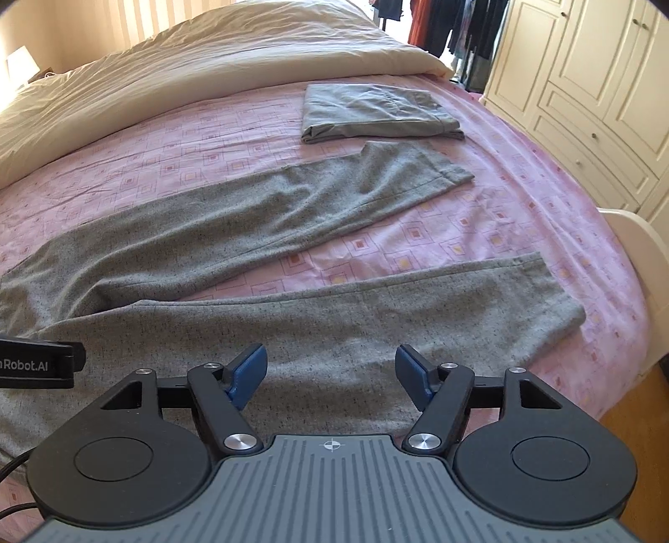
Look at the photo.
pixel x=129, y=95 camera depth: 22.1 inches.
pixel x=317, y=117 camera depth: 20.4 inches.
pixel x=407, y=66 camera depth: 29.2 inches.
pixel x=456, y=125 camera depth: 20.7 inches.
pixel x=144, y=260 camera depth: 13.9 inches.
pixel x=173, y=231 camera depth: 14.6 inches.
